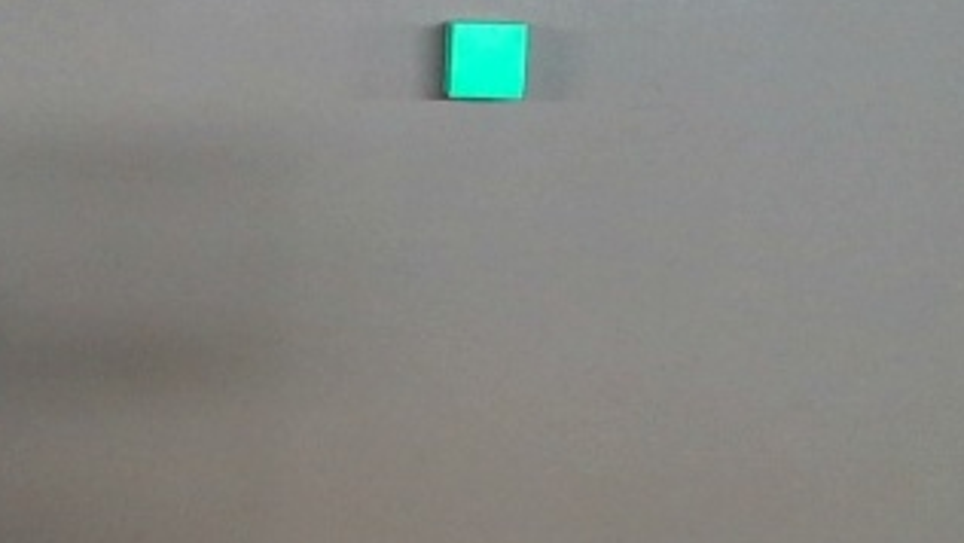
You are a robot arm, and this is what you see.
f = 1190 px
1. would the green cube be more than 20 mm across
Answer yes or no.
yes
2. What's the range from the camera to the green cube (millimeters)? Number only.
559
